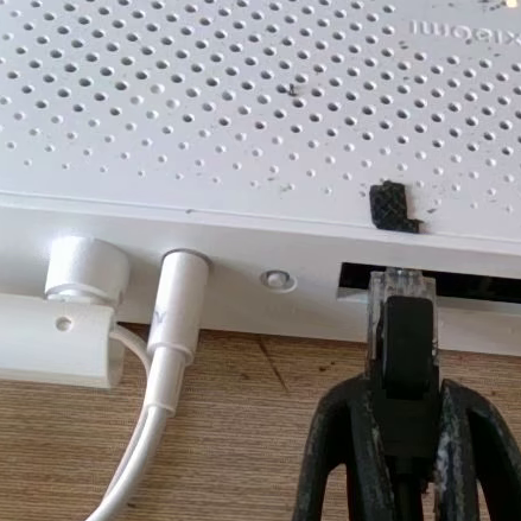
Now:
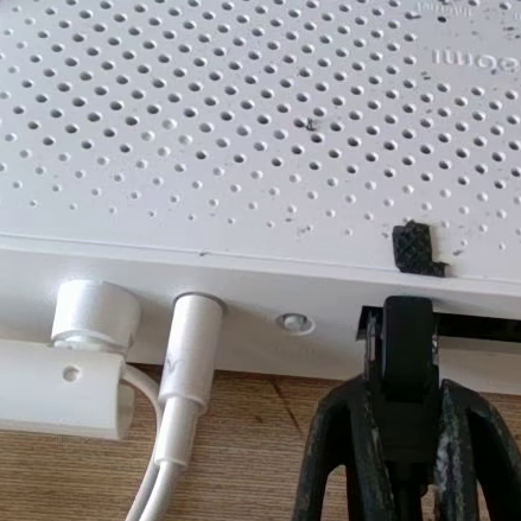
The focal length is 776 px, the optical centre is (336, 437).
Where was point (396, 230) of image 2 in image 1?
[374, 189]
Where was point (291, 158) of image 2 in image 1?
[273, 121]
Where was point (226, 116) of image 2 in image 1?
[211, 82]
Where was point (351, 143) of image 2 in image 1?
[331, 107]
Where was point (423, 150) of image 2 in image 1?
[399, 114]
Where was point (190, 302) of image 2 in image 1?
[178, 258]
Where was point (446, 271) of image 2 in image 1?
[421, 227]
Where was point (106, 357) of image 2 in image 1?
[97, 309]
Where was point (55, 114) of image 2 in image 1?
[48, 79]
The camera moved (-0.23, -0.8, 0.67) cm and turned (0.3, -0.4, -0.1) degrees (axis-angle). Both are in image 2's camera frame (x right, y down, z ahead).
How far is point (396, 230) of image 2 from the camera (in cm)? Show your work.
In image 1: (374, 189)
Lens distortion: small
Corrected for the turn = (374, 189) rotated by (-0.3, 0.4, 0.1) degrees = (380, 193)
Disparity in y = 193 - 230 = -37 px
Pixels from centre = 193 - 437 = -244 px
Depth = (focal length * move down - pixels from centre * move ahead) / disparity = (776 * (-0.8) - (-244) * 0.67) / (-37) = (-620.8 - (-163.48)) / (-37) = -457.32 / (-37) = 12.4 cm
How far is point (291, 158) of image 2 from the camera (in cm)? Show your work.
In image 1: (273, 121)
Lens distortion: small
Corrected for the turn = (273, 121) rotated by (-0.3, 0.4, 0.1) degrees = (279, 126)
Disparity in y = 126 - 158 = -32 px
Pixels from centre = 126 - 437 = -311 px
Depth = (focal length * move down - pixels from centre * move ahead) / disparity = (776 * (-0.8) - (-311) * 0.67) / (-32) = (-620.8 - (-208.37)) / (-32) = -412.43 / (-32) = 12.9 cm
